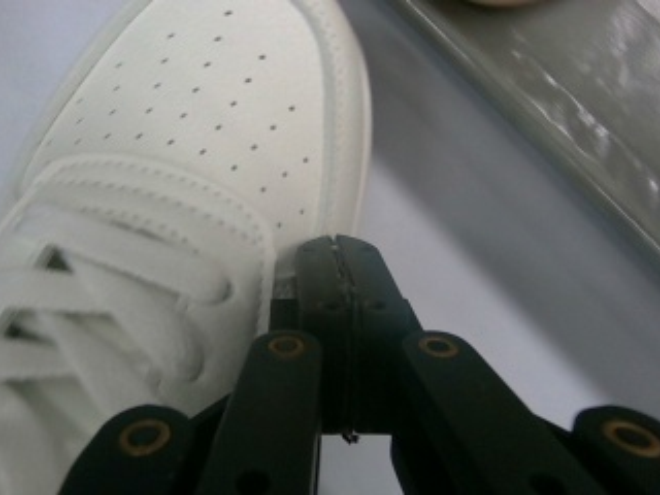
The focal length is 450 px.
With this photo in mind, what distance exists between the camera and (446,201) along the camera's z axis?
16.4 centimetres

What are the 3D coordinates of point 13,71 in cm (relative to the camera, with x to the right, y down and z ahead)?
(-12.0, -6.7, 16.0)

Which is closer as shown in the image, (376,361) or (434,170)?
(376,361)

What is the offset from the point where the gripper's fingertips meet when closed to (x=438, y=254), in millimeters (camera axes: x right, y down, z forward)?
(38, -4, 50)

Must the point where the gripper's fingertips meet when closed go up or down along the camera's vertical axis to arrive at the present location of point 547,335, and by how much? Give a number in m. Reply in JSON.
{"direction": "down", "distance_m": 0.024}

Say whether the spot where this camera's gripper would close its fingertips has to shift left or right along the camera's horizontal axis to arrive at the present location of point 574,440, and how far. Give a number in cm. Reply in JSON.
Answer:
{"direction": "right", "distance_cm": 3.1}

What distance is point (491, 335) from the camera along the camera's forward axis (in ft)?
0.528

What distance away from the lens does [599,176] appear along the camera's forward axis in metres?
0.163

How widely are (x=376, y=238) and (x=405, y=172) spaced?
26 millimetres

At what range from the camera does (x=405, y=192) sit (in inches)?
6.45

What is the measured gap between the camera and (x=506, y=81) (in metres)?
0.165

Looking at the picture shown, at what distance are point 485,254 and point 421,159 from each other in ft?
0.134

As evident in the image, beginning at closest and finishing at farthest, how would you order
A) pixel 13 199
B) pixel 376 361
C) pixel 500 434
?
pixel 500 434, pixel 376 361, pixel 13 199

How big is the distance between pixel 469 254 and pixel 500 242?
0.012 metres

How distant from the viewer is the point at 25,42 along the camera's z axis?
0.161 metres

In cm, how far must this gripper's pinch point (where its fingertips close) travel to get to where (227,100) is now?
7.2

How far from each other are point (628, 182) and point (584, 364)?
2.57 inches

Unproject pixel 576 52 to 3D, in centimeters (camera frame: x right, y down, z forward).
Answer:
(8.9, -7.1, 16.9)

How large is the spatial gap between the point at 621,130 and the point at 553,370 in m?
0.088

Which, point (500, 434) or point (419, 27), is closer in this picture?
point (500, 434)

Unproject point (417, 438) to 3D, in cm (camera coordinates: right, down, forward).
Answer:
(1.3, 2.8, 6.8)

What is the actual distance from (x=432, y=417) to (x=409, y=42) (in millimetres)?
147

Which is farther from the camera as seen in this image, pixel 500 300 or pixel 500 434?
pixel 500 300

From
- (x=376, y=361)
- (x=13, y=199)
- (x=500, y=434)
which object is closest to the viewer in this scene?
(x=500, y=434)

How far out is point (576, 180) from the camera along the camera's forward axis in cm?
16.4

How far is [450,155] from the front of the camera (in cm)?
16.6

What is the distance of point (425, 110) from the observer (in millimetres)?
167
